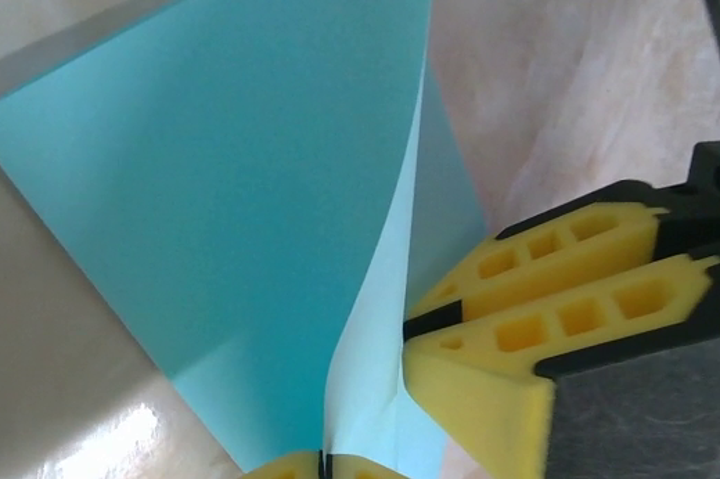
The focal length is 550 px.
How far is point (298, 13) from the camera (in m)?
0.11
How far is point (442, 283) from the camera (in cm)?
14.5
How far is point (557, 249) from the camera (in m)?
0.13
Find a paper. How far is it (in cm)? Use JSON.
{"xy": [215, 158], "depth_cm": 10.5}
